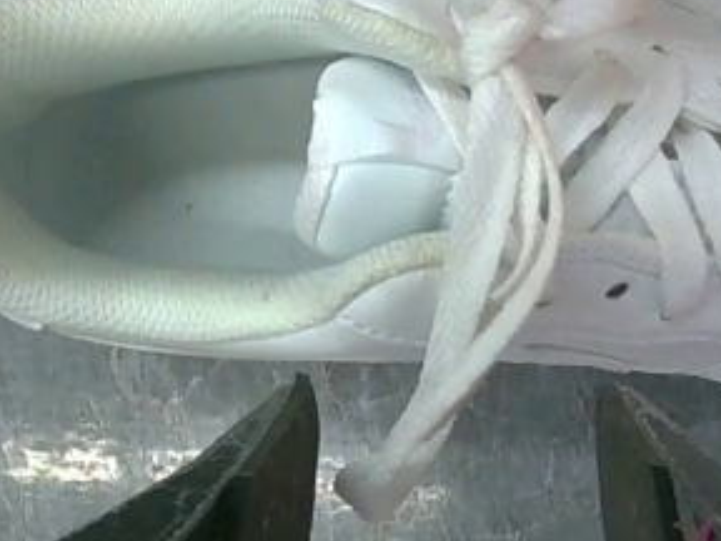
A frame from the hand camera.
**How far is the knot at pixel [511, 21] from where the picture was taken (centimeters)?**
~14.0 centimeters

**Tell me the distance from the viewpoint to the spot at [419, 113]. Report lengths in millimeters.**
~156 millimeters

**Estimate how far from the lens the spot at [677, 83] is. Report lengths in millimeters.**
~160 millimeters

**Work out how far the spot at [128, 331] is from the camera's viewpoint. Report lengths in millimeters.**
~185 millimeters

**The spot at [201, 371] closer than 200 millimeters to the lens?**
no

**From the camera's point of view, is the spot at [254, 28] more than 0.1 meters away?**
yes

